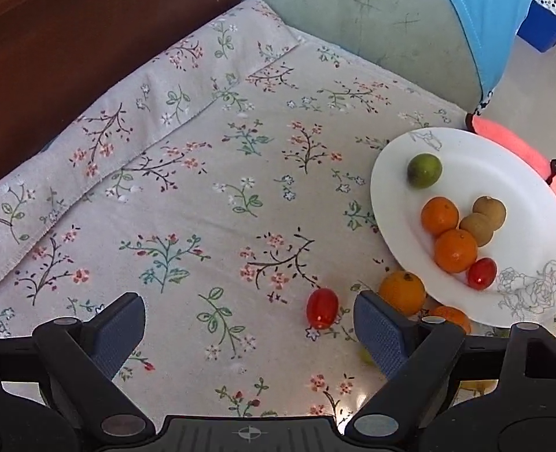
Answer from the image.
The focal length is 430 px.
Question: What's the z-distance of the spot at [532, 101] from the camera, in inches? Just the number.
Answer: 47.3

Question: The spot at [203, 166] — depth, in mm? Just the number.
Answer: 328

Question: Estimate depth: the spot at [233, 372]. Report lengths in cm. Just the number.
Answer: 24.2

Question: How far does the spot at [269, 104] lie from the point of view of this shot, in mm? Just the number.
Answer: 393

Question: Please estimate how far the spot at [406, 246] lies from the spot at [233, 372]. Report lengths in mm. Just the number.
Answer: 153

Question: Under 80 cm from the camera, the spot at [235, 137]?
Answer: Yes.

